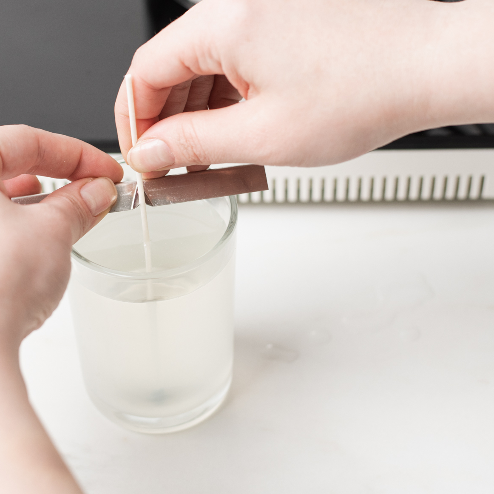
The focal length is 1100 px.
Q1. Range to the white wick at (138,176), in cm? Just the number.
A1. 48.1

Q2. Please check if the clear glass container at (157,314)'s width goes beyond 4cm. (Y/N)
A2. Y

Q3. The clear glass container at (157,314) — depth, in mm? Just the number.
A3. 482

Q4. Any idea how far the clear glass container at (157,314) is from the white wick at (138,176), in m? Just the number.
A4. 0.061

